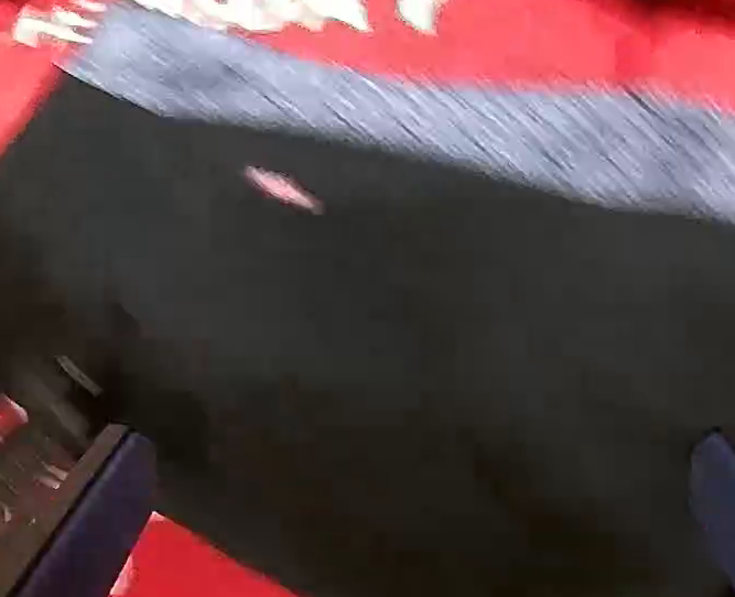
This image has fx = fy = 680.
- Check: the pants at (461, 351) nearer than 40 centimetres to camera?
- Yes
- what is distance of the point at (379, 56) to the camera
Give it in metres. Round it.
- Around 0.25 metres
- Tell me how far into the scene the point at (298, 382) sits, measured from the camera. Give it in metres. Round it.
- Around 0.22 metres
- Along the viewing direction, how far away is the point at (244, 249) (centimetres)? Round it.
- Around 24 centimetres
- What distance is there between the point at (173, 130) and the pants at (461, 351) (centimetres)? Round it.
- Around 15 centimetres
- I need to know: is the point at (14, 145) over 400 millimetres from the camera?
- No
